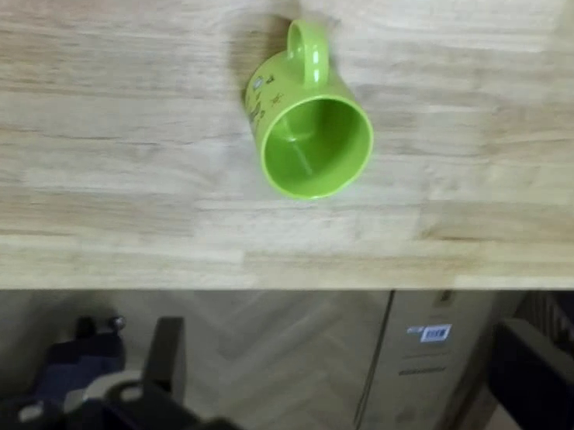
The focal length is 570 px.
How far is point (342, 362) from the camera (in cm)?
182.5
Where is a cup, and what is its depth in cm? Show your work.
Location: (305, 136)
Endpoints: (273, 56), (337, 191)
Size in the image = √((337 - 273)² + (191 - 56)²) = 149 px
Physical size ≈ 12.1 cm
Distance = focal length × physical size / size in the image = 570 × 12.1 / 149 = 46.3 cm
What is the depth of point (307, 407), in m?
1.96
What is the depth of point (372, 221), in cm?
59.5
